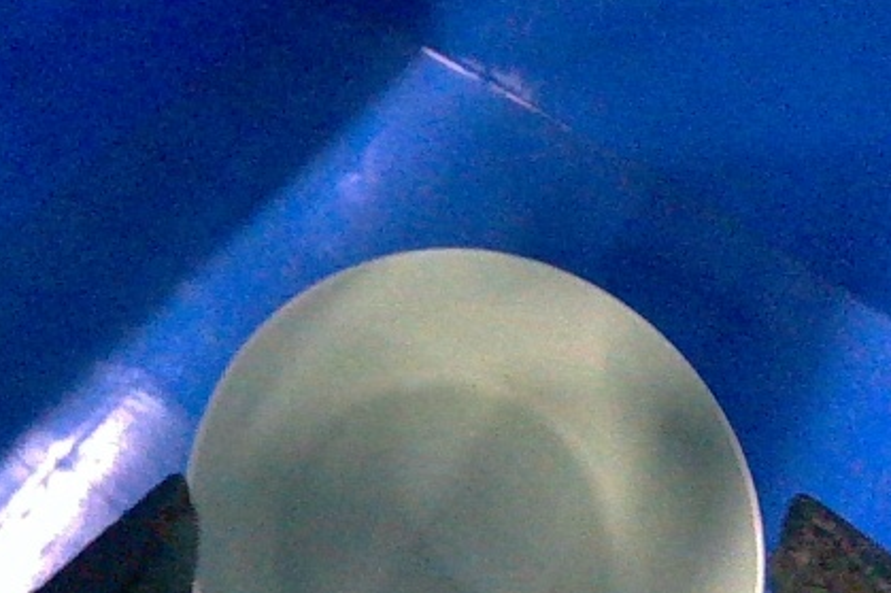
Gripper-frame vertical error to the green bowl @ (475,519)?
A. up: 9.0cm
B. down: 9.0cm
B.

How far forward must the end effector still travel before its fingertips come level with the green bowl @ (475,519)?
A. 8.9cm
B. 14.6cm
A.

